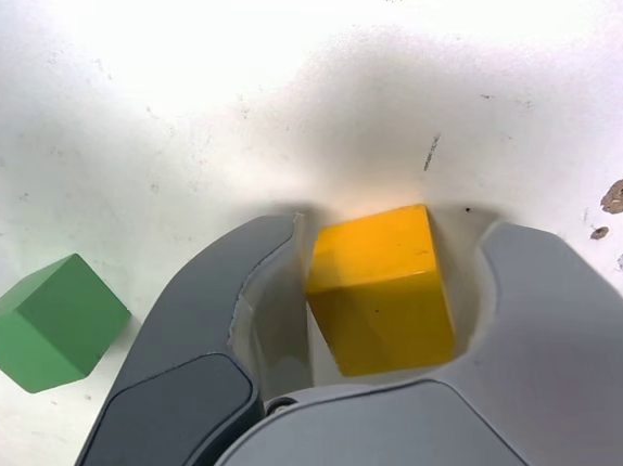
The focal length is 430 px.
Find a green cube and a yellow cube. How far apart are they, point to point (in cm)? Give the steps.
Green cube: at (48, 322), depth ~ 16.7 cm
Yellow cube: at (381, 290), depth ~ 12.0 cm
Offset in the image plane ~ 12.4 cm
Depth offset = 16.7 - 12.0 = 4.7 cm
Straight-line distance = sqrt(offset in the image plane**2 + depth offset**2) = sqrt(12.4**2 + 4.7**2) = 13.3 cm
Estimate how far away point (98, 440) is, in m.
0.07
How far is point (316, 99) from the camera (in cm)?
13.7
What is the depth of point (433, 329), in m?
0.12
